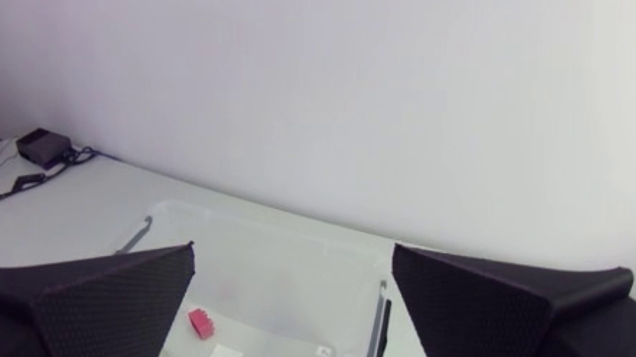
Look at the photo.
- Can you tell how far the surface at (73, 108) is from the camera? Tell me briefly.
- The distance between the lens and the surface at (73, 108) is 0.721 m.
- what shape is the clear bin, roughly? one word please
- rectangular
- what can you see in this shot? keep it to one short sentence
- a clear plastic bin with a small pinkish-red block in it, a dark box with cables, and two black gripper fingers.
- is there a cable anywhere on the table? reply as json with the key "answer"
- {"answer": "yes"}
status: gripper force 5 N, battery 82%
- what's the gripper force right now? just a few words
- it's 5 N
